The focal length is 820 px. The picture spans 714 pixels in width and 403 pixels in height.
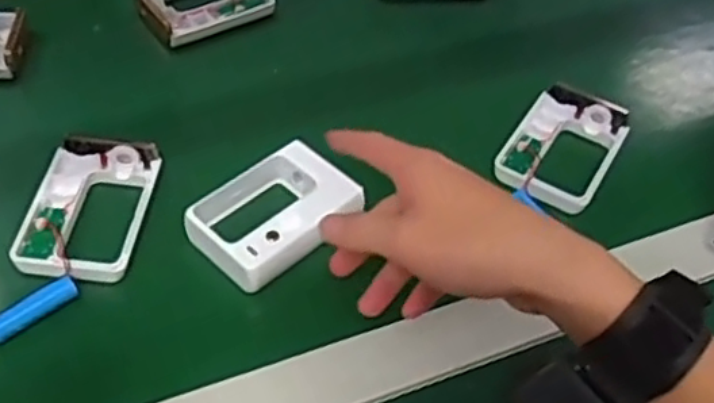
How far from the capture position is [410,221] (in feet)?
1.273

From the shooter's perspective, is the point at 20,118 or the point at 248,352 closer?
the point at 248,352

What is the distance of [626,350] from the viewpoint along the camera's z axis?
35.5 cm

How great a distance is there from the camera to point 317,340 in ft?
1.660

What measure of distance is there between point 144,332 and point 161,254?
1.83 inches

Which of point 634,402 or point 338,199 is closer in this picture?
point 634,402

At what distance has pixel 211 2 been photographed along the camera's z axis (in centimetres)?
66.8

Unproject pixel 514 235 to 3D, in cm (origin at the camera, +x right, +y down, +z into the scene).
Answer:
(7.2, 1.6, 37.6)

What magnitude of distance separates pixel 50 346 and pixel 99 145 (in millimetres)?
139

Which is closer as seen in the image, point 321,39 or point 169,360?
point 169,360

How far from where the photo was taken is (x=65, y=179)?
20.83 inches

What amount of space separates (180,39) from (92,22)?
0.072 metres

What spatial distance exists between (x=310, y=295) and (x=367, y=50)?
0.773 feet

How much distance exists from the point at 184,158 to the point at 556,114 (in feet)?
0.893

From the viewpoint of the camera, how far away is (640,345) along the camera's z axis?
1.154 feet

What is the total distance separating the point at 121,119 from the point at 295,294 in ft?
0.638

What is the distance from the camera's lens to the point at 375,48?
65.7cm

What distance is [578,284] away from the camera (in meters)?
0.359

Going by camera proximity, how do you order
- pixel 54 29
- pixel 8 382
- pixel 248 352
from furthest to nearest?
pixel 54 29 → pixel 248 352 → pixel 8 382

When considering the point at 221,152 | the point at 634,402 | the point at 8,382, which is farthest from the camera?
the point at 221,152

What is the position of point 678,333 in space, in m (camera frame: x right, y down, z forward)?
(0.133, 0.054, 0.343)

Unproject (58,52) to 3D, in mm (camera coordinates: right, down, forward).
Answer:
(-226, -113, 619)

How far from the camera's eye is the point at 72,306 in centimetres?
47.3
